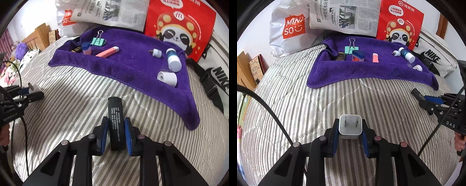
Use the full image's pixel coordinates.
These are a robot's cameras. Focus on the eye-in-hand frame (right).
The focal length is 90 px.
Input: Looking at this photo, what's the depth of the white two-prong plug adapter near 350,126? (Unit: cm) Digits only.
Output: 9.7
Input: please estimate depth for the purple towel near 365,68
(Unit: cm) Digits only.
Output: 16.8
Input: is the camera less than 4 cm away from the spot at 336,124
Return a boolean.
Output: false
Input: Say the depth of the striped quilt near 325,103. (Unit: cm) Digits only.
Output: 14.6
